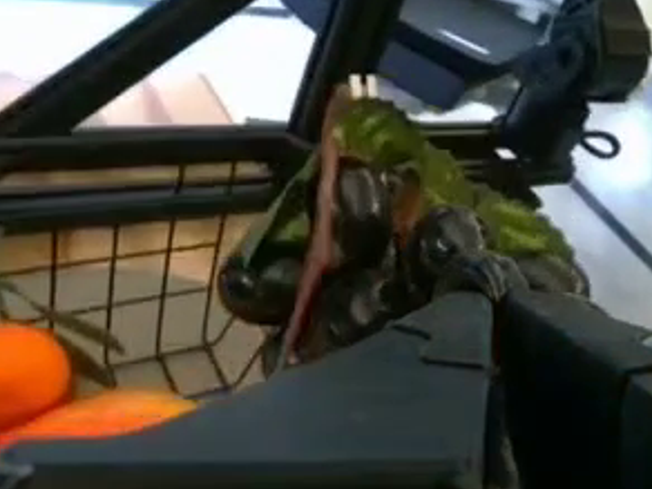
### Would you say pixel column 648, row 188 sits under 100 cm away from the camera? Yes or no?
no

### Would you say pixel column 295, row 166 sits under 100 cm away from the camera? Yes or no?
yes

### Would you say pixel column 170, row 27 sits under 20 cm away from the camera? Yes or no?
no

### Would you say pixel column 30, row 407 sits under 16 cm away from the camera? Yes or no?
no

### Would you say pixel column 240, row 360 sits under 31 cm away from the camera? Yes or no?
no

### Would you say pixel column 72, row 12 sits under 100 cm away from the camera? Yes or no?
no

